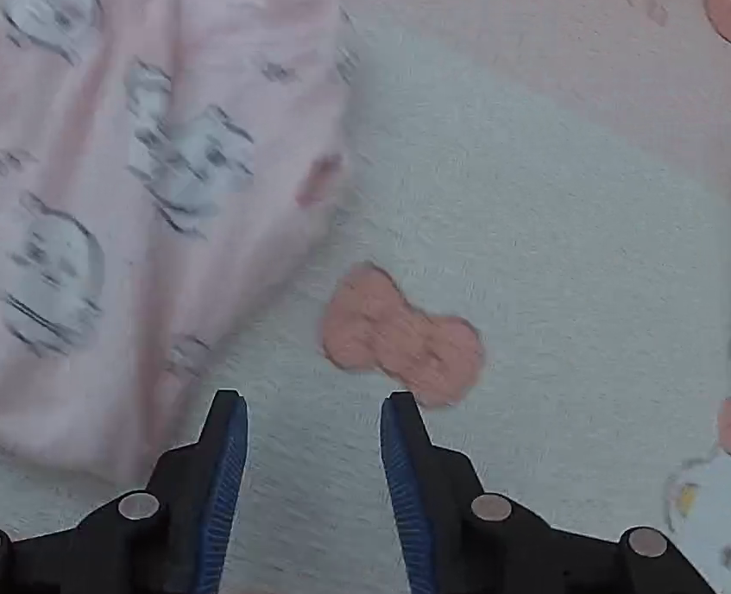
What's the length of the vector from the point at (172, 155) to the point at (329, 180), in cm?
about 5cm
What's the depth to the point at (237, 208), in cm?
about 15cm
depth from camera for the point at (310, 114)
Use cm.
about 16cm
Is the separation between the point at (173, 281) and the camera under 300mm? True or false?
true
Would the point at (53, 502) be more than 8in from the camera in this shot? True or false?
false
